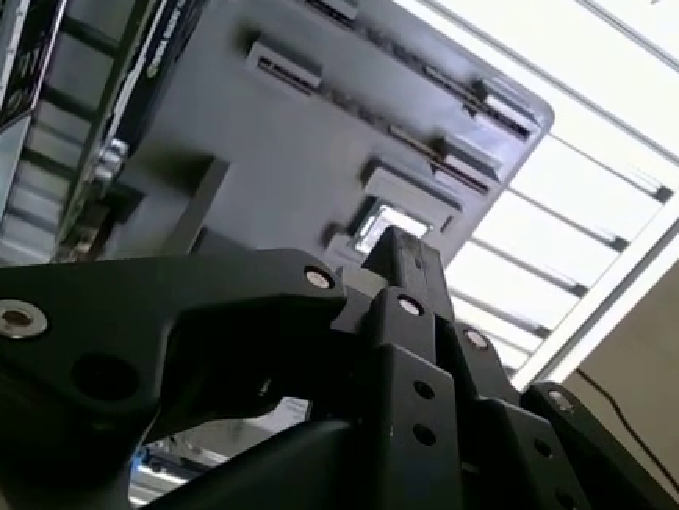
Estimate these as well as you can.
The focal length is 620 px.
**Question:** closest to cam between the surface at (290, 291) and the surface at (657, 208)?
**Answer:** That would be the surface at (290, 291).

**Question:** closest to cam between the surface at (43, 337) and the surface at (288, 41)?
**Answer:** That would be the surface at (43, 337).

**Question:** How far is the surface at (290, 291) located from the surface at (104, 211)? Round it.
**Answer:** Close to 10 inches.

